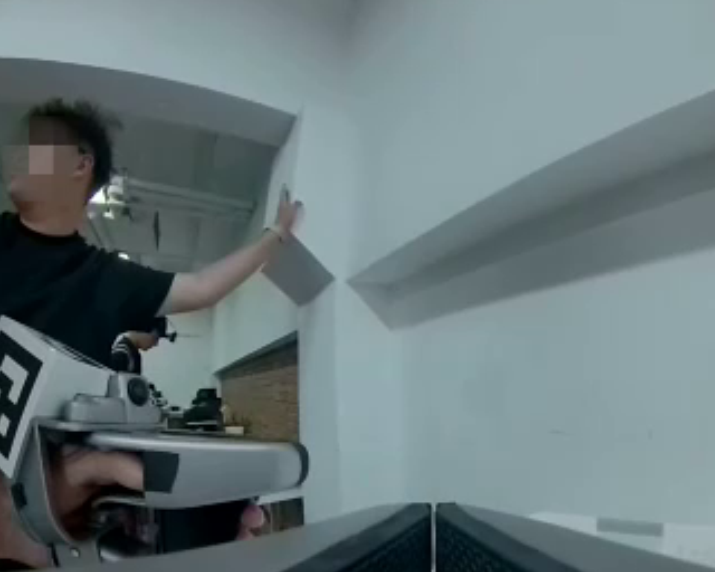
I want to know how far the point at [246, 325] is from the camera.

2880 millimetres

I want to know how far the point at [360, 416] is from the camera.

974 millimetres

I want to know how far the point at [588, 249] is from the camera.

519 millimetres

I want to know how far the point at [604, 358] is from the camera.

464 millimetres

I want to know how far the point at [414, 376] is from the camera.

947 millimetres

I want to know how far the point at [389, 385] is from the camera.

1040 millimetres

